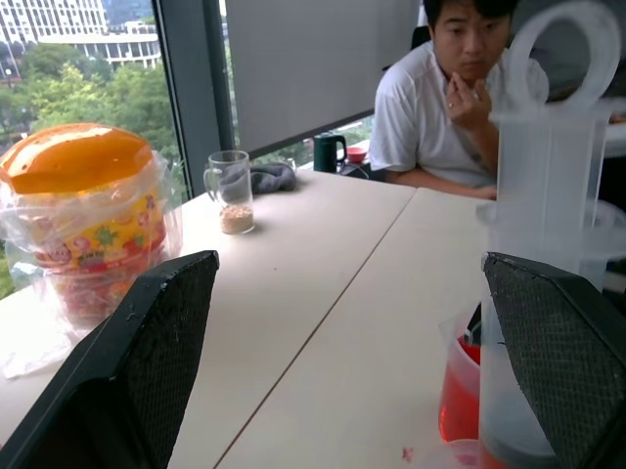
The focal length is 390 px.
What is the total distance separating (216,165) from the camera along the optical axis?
59.9 centimetres

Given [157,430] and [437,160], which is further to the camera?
[437,160]

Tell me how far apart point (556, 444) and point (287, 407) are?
11.93 inches

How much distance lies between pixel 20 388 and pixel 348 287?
36.0 centimetres

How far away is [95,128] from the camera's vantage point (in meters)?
0.426

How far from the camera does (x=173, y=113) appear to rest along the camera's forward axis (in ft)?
3.863

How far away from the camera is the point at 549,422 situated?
74mm

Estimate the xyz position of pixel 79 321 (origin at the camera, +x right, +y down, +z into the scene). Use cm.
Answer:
(-26.2, 9.6, 42.9)

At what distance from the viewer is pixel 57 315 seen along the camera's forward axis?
0.436m

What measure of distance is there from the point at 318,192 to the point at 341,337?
0.408m

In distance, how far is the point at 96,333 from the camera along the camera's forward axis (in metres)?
0.064

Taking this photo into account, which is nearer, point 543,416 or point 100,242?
point 543,416

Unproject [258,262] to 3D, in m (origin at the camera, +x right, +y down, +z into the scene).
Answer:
(-0.077, 0.036, 0.551)

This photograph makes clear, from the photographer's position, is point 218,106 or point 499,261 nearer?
point 499,261

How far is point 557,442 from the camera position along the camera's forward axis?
0.071 metres

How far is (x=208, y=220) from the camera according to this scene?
2.167 feet

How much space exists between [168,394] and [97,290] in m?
0.416
